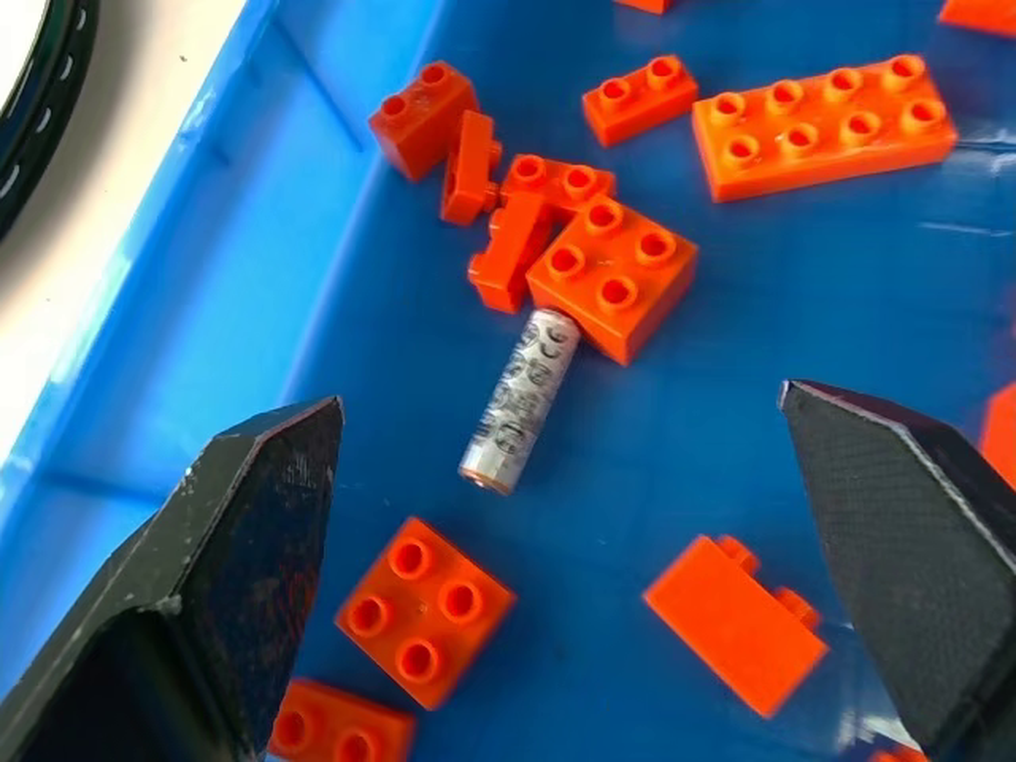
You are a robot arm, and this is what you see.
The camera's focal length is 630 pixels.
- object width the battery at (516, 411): 1.3cm
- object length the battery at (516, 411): 4.5cm
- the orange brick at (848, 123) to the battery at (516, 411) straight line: 10.9cm
